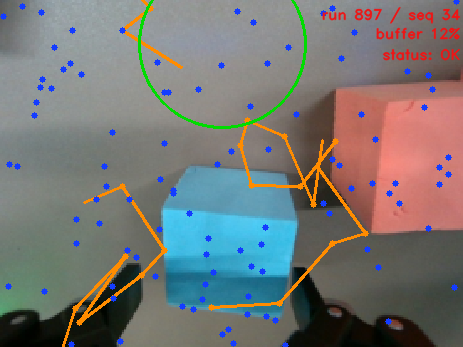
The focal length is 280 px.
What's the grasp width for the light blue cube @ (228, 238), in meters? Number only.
0.060

